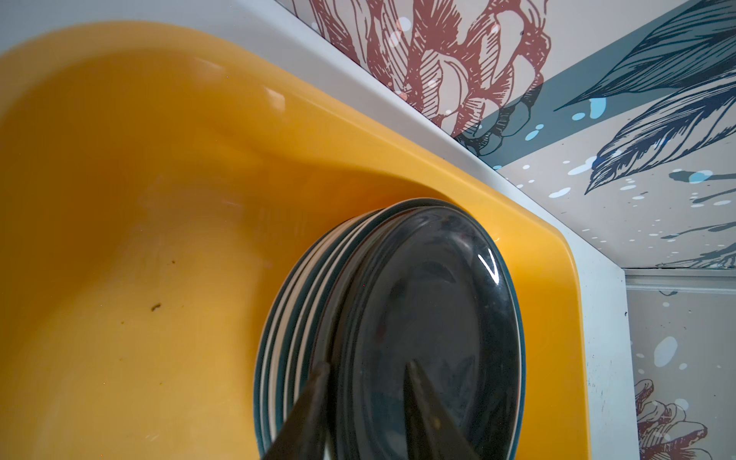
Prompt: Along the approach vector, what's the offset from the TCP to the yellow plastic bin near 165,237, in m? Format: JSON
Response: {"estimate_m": 0.050}

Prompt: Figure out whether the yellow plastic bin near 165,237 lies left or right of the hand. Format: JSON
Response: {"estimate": "left"}

